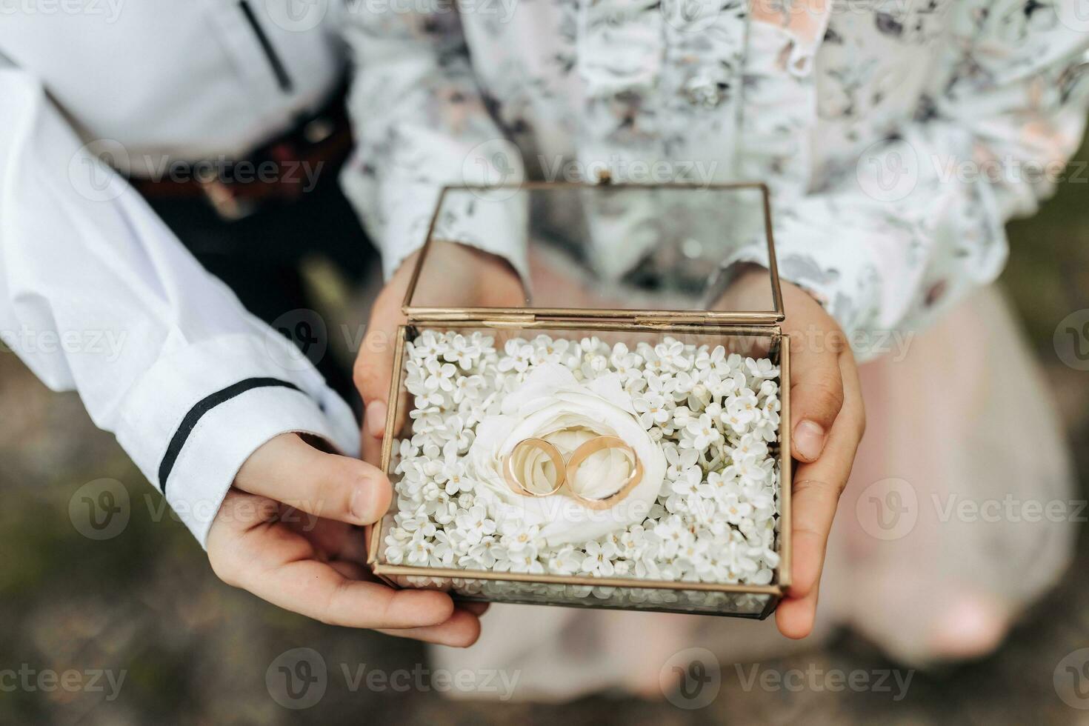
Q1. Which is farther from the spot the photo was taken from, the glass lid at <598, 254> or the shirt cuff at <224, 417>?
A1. It's the glass lid.

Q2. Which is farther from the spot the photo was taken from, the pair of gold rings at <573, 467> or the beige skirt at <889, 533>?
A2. It's the beige skirt.

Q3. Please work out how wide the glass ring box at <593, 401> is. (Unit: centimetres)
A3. 11.7 centimetres wide.

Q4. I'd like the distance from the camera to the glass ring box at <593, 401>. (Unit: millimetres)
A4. Roughly 254 millimetres from the viewpoint.

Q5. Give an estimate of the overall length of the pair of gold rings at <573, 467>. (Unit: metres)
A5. I'd put the pair of gold rings at <573, 467> at 0.039 metres.

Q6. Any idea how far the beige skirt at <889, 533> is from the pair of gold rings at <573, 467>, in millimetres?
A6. That's roughly 193 millimetres.

